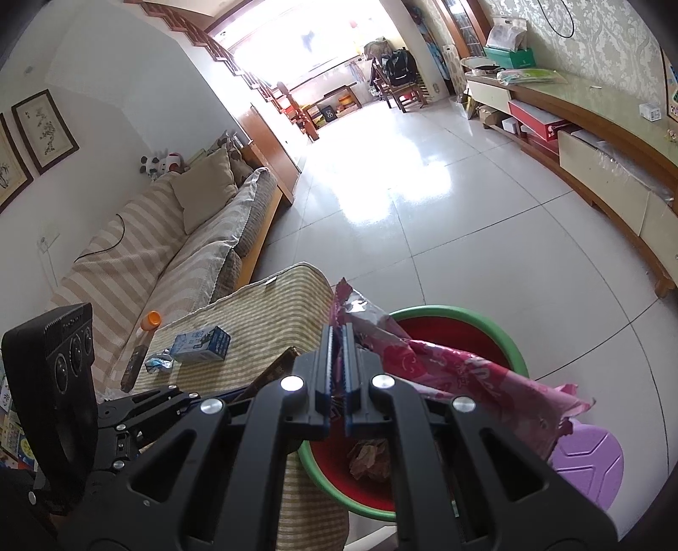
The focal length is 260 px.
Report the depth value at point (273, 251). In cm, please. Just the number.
158.6
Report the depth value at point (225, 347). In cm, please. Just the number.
39.0
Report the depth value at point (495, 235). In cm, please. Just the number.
81.8
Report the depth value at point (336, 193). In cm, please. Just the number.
171.1
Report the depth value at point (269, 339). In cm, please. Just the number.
35.7
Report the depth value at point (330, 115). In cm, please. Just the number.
389.4
